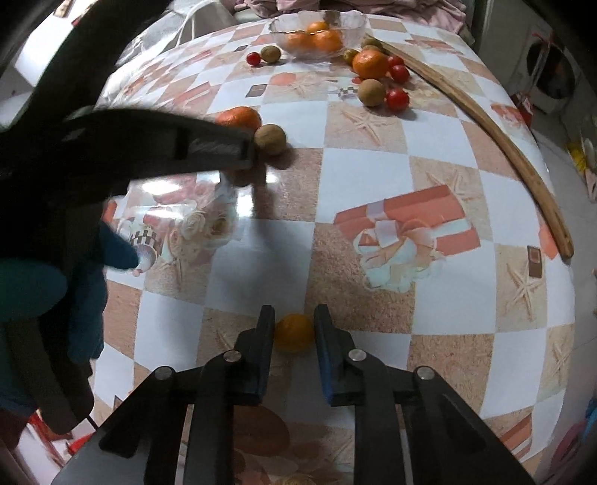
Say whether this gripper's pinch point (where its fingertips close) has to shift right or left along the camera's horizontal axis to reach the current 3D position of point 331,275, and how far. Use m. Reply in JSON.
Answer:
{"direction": "right", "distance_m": 0.021}

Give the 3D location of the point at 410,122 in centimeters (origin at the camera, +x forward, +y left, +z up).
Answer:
(15.6, -10.2, 11.5)

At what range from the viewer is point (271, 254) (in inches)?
5.72

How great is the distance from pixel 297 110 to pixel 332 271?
149 millimetres

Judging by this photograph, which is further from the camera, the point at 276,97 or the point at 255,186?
the point at 276,97

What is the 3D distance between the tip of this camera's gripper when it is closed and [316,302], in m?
0.015

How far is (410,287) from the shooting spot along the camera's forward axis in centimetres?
12.3

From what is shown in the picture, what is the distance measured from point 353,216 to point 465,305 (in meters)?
0.094

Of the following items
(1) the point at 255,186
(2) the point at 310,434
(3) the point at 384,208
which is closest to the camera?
(2) the point at 310,434

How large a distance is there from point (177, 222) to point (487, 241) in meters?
0.236

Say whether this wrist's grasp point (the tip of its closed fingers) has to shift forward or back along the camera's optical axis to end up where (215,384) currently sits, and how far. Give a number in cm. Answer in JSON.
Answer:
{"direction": "back", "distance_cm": 6.9}

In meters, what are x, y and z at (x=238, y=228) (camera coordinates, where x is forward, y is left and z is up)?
(0.155, 0.037, 0.018)

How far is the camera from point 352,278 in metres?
0.132

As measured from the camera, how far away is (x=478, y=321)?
10.7 centimetres

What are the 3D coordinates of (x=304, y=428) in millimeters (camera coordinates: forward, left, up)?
(110, -7, -106)

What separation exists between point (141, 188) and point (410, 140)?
0.255 metres

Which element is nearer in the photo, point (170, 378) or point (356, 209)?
point (170, 378)

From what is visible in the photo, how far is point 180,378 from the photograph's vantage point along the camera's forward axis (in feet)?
0.218

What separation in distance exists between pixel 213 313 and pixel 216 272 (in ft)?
0.091

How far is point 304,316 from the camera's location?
11.9 centimetres

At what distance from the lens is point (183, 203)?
173mm

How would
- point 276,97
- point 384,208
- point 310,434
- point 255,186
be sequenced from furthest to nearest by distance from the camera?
1. point 276,97
2. point 255,186
3. point 384,208
4. point 310,434

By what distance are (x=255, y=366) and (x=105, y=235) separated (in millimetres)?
79

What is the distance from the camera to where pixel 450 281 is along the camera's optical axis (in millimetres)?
118

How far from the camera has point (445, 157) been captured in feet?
0.463

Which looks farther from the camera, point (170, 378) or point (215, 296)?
point (215, 296)

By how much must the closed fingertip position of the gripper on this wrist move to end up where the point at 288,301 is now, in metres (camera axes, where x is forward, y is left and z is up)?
(0.006, 0.003, 0.009)
